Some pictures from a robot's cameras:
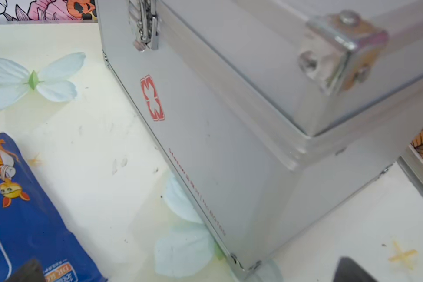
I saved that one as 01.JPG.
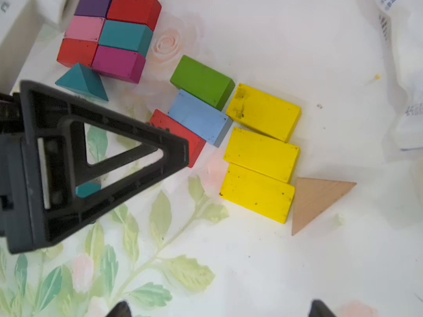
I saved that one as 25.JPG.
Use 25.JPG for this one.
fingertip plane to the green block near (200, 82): 20 cm
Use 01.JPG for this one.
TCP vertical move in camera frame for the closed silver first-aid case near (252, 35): Up
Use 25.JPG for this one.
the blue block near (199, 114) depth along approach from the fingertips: 18 cm
